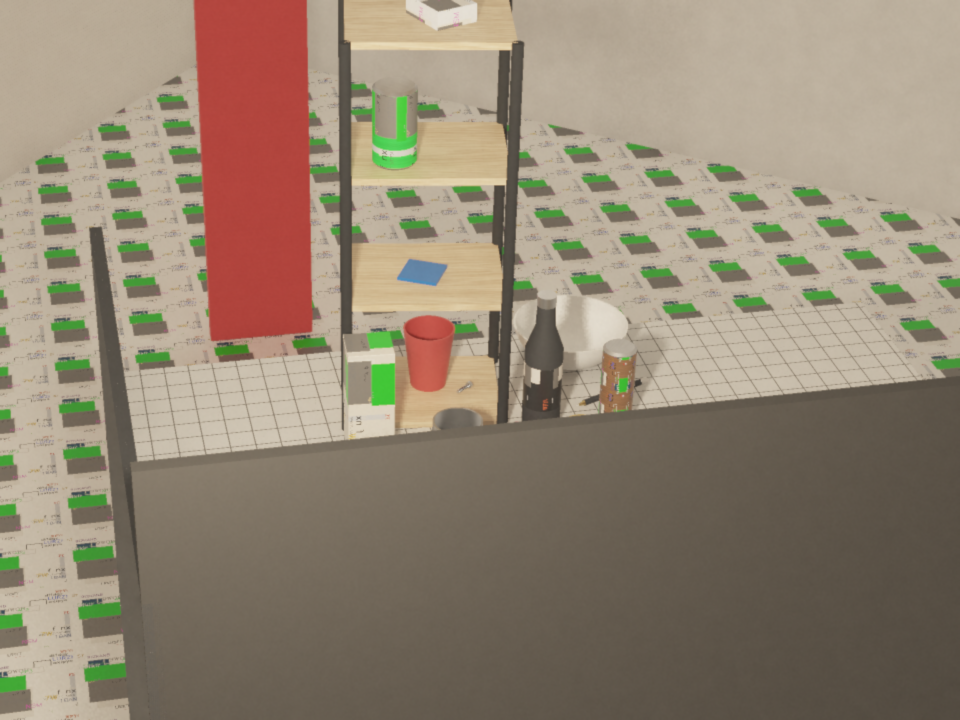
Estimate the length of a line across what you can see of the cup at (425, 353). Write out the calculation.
Actual size ≈ 6.9 cm
Opposite edges: (406, 353), (450, 353)
Size in the image = 450 − 406 = 44 px
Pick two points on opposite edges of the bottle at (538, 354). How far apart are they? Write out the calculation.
Actual size ≈ 5.6 cm
Opposite edges: (525, 354), (562, 356)
Size in the image = √((562 − 525)² + (356 − 354)²) = 37 px
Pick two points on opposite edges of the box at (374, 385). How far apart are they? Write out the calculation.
Actual size ≈ 7.4 cm
Opposite edges: (344, 385), (394, 385)
Size in the image = 394 − 344 = 50 px
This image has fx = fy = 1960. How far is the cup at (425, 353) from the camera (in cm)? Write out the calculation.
Distance from the camera = focal length × actual size / size in the image = 1960 × 6.9 / 44 = 307.4 cm
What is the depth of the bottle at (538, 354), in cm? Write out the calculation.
Distance from the camera = focal length × actual size / size in the image = 1960 × 5.6 / 37 = 296.6 cm
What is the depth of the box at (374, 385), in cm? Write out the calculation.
Distance from the camera = focal length × actual size / size in the image = 1960 × 7.4 / 50 = 290.1 cm
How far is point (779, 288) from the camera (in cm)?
541.7
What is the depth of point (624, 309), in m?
5.292
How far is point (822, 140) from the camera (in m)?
5.899
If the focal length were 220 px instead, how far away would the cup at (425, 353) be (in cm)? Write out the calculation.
Distance from the camera = focal length × actual size / size in the image = 220 × 6.9 / 44 = 34.5 cm
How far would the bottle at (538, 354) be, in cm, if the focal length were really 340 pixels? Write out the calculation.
Distance from the camera = focal length × actual size / size in the image = 340 × 5.6 / 37 = 51.5 cm
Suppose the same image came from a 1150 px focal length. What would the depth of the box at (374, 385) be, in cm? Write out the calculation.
Distance from the camera = focal length × actual size / size in the image = 1150 × 7.4 / 50 = 170.2 cm
